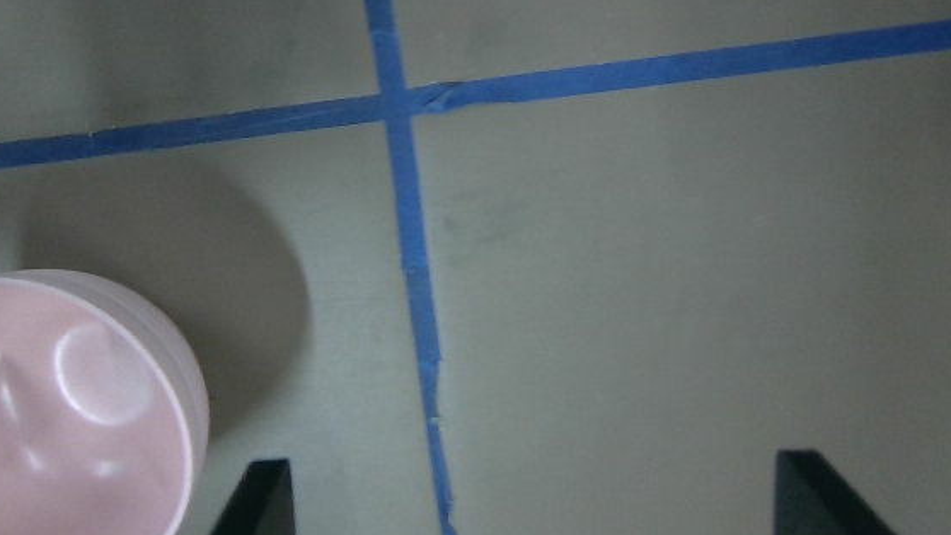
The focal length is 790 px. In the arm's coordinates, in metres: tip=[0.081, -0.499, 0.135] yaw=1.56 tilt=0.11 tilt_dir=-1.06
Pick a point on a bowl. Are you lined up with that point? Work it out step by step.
Bowl: at (67, 406)
Going straight down, the gripper lands at: (541, 279)
Error right in the picture ≈ -0.190 m
Error up in the picture ≈ -0.051 m
Picture right, in the arm's axes = (cos(yaw), sin(yaw)) = (cos(1.56), sin(1.56)) = (0.011, 1.000)
Picture up, in the arm's axes = (-sin(yaw), cos(yaw)) = (-1.000, 0.011)
Move = error right × picture right + error up × picture up = -0.190 × (0.011, 1.000) + (-0.051) × (-1.000, 0.011) = (0.049, -0.191) m
Goal = tip + move = (0.081, -0.499) + (0.049, -0.191) = (0.130, -0.690) m
Distance to move = √(0.049² + (-0.191)²) = 0.197 m
Lined up (within 0.02 m)? 0.197 ≥ 0.02, so no
